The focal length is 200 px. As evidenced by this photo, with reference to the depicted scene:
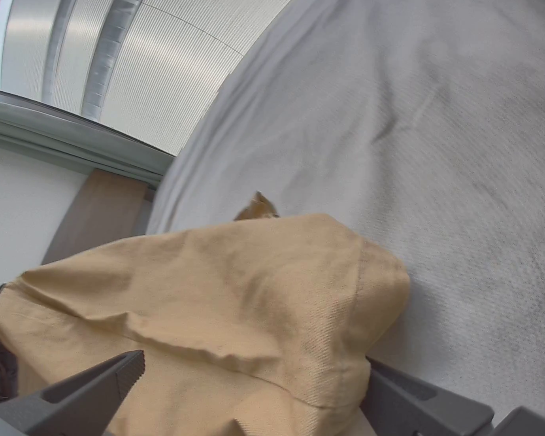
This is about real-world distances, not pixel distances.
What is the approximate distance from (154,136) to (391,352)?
1.429 metres

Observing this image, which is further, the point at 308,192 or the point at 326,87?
the point at 326,87

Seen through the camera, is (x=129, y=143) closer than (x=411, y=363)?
No

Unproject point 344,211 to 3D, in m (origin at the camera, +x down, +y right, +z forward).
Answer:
(-0.005, 0.047, 0.133)

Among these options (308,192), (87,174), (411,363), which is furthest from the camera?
(87,174)

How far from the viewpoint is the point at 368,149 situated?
5.25 inches

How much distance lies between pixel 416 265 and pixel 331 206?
6.8cm

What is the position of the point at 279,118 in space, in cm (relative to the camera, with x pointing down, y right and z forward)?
(-12.4, 1.1, 25.0)

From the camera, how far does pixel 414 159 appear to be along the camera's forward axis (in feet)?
0.351

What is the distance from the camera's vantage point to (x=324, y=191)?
152mm

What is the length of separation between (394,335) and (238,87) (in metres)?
0.624

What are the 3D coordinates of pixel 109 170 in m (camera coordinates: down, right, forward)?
(-0.343, -1.015, 1.056)

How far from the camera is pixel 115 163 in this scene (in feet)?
3.393

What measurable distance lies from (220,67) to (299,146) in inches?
42.09

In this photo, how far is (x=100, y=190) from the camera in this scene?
3.219 feet

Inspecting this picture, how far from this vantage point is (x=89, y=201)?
35.26 inches

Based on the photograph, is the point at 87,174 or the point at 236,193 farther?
the point at 87,174

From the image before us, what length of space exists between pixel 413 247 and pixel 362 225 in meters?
0.033

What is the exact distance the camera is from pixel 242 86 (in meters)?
0.488

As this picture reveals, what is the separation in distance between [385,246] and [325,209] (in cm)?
5.2

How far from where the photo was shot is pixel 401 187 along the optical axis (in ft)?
0.356

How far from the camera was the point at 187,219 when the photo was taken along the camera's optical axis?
40.8 cm

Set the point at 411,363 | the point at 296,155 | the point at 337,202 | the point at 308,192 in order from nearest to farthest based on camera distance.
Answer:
the point at 411,363, the point at 337,202, the point at 308,192, the point at 296,155
